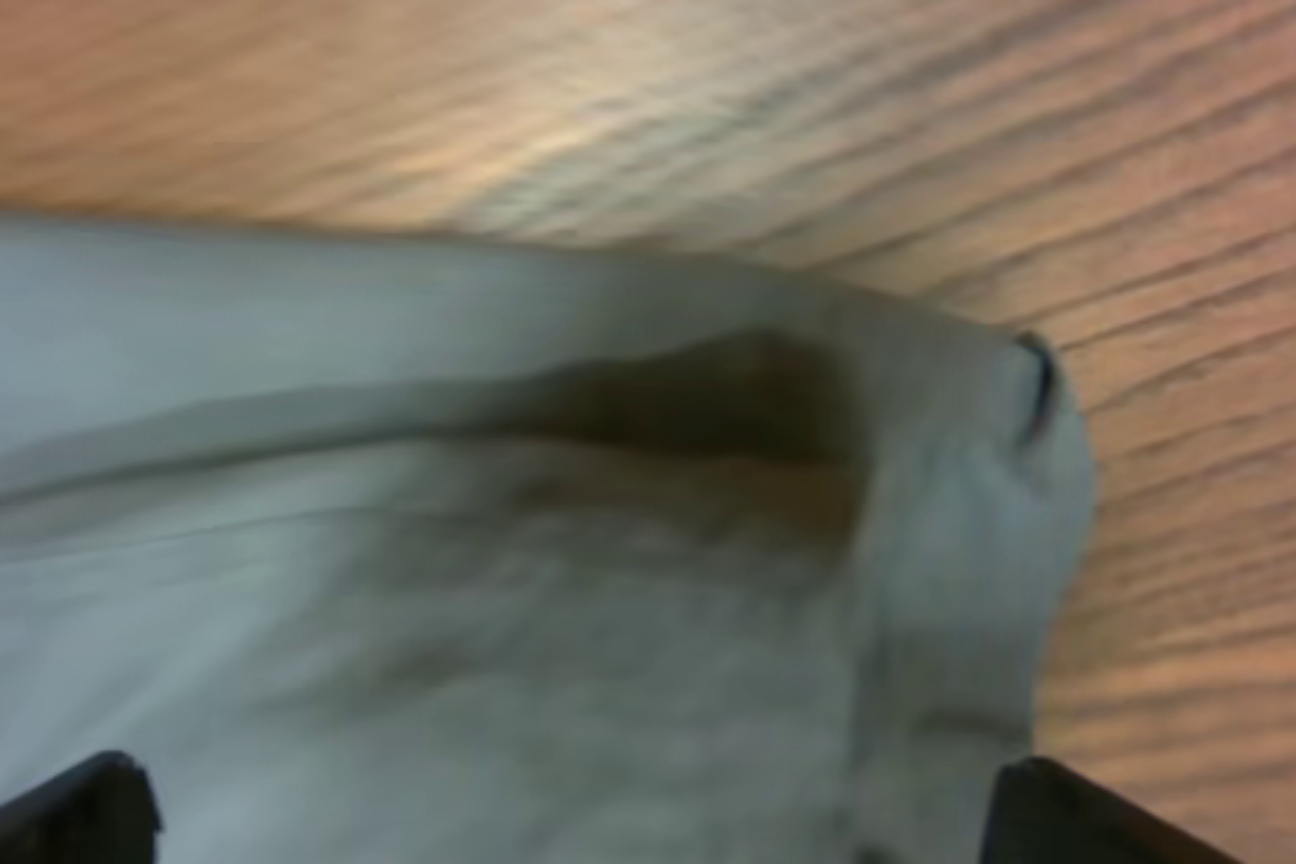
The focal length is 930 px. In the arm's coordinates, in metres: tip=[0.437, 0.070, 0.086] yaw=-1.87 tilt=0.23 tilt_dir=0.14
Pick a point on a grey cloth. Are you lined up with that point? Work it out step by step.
Grey cloth: pixel (530, 555)
Going straight down, the gripper lands at: (616, 550)
Error right in the picture ≈ -0.017 m
Error up in the picture ≈ -0.001 m
Picture right, in the arm's axes = (cos(yaw), sin(yaw)) = (cos(-1.87), sin(-1.87)) = (-0.295, -0.956)
Picture up, in the arm's axes = (-sin(yaw), cos(yaw)) = (0.956, -0.295)
Move = error right × picture right + error up × picture up = -0.017 × (-0.295, -0.956) + (-0.001) × (0.956, -0.295) = (0.004, 0.017) m
New position = tip + move = (0.437, 0.070) + (0.004, 0.017) = (0.441, 0.087) m
Distance to move = √(0.004² + 0.017²) = 0.017 m
Lined up (within 0.02 m)? 0.017 < 0.02, so yes
